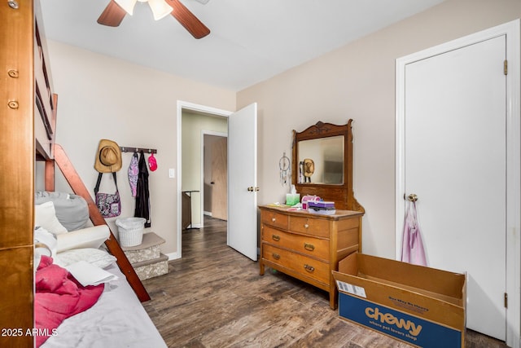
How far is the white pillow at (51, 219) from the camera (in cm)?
171.0
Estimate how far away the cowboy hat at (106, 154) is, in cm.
277.0
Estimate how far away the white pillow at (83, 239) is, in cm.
177.7
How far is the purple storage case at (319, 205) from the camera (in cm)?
231.2
